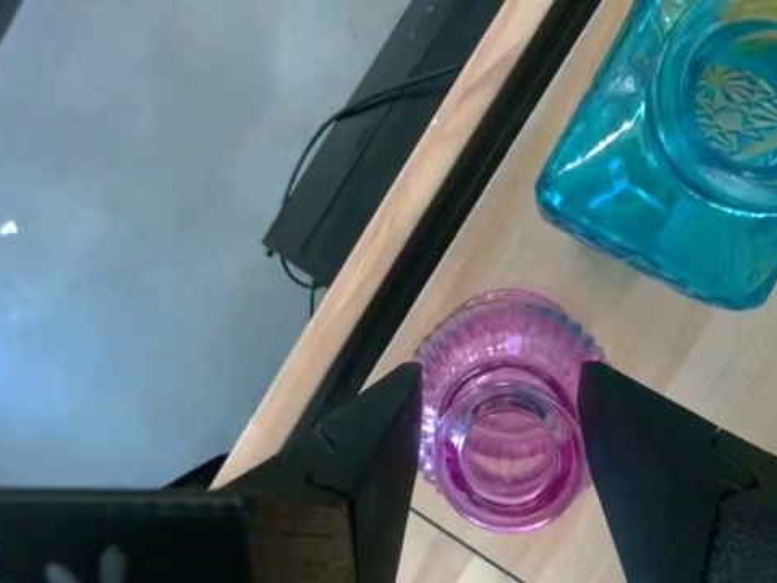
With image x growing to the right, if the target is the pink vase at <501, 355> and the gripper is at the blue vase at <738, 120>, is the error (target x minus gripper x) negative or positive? Negative
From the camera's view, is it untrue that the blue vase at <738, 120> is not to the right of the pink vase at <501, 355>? Yes
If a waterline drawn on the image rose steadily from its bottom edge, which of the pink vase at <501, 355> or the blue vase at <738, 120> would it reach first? The pink vase
